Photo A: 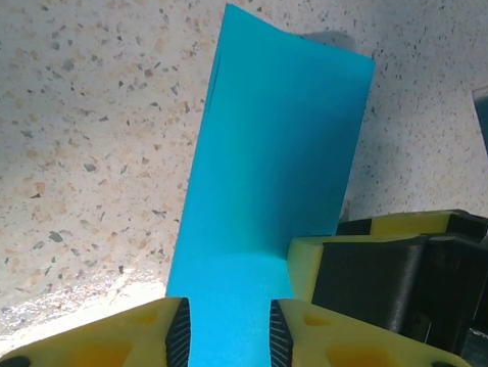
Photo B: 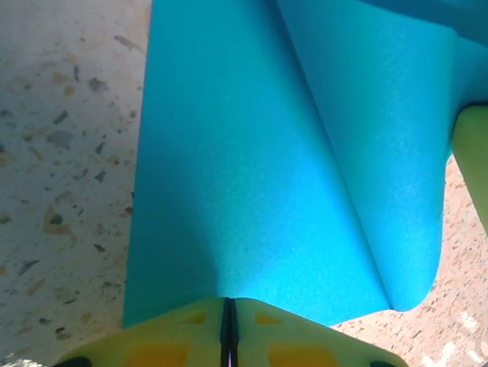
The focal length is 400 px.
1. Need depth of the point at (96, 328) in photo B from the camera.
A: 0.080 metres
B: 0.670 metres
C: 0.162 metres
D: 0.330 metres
A
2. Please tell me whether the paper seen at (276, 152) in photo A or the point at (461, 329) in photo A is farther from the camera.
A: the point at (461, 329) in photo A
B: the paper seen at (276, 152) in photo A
B
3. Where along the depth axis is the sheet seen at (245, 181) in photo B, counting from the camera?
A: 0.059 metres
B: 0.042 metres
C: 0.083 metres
C
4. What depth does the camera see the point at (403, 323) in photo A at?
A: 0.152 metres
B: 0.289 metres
A
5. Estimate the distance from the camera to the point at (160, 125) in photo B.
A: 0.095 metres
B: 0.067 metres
B
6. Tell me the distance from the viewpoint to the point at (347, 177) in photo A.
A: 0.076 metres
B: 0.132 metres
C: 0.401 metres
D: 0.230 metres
D
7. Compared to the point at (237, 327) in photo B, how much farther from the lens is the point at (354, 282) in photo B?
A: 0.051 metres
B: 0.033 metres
A
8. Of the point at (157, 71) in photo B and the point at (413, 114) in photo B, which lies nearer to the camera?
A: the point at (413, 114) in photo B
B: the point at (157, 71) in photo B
B
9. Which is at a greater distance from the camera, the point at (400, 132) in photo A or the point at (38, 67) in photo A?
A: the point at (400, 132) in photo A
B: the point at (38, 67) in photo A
A
